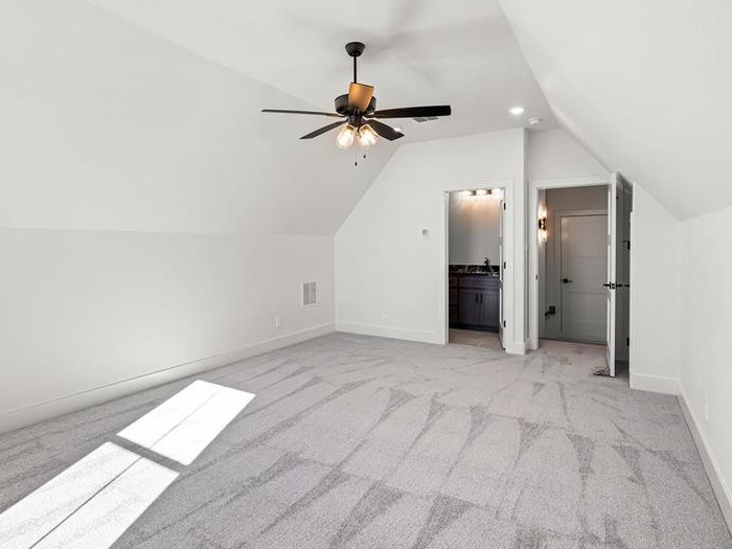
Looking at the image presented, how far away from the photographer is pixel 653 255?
4085mm

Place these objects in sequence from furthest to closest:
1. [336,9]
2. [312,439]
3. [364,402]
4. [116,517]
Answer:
[364,402], [312,439], [336,9], [116,517]

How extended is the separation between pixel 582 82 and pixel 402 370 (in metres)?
3.29

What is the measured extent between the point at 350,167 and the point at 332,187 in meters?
0.36

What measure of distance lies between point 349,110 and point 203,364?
10.3 ft

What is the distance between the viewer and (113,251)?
3.76 meters

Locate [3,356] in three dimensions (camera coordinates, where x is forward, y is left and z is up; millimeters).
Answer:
(3067, 2672, -598)

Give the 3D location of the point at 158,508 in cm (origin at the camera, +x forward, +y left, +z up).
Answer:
(223, 109, -122)

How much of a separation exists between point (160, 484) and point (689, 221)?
4132 millimetres

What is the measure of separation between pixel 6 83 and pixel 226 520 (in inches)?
108

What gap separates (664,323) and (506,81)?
2.66 metres

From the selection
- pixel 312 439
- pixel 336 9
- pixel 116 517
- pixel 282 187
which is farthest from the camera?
pixel 282 187

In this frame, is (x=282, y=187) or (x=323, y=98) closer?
(x=323, y=98)

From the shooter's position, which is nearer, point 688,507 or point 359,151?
point 688,507

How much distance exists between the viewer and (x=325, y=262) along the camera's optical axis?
6.58 metres

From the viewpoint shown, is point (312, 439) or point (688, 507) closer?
point (688, 507)

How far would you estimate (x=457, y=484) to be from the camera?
251 cm

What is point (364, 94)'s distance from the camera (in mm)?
2926

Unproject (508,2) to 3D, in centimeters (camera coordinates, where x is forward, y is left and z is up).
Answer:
(226, -76, 145)

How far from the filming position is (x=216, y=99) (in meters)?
3.40

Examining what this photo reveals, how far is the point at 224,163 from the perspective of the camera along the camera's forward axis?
4.05 metres

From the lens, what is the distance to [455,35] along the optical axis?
2936mm

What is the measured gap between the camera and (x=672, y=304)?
404cm
